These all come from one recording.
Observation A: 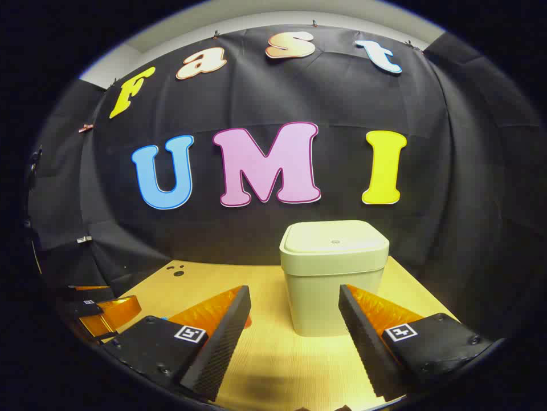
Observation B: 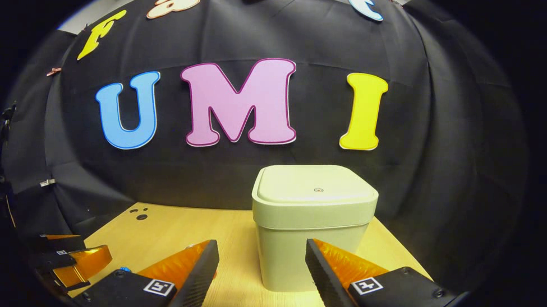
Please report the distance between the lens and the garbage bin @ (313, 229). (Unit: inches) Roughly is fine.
9 inches.
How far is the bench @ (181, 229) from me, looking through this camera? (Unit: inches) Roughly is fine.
22 inches.
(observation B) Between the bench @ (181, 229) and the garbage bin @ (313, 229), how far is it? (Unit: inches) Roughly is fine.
22 inches.
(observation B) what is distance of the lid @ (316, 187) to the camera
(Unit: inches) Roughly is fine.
11 inches.
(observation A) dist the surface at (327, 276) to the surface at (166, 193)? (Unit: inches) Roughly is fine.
26 inches.
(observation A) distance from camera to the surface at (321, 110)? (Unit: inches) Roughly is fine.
20 inches.
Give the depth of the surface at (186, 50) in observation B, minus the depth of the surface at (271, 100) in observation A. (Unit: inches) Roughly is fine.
-3 inches.
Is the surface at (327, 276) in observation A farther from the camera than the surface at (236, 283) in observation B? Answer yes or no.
No.
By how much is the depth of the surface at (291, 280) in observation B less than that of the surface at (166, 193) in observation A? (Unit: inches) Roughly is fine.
15 inches.
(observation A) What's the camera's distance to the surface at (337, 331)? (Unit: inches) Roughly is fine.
12 inches.
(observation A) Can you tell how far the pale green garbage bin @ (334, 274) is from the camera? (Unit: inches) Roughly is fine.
11 inches.
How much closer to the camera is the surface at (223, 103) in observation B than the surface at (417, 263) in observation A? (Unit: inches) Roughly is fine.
5 inches.
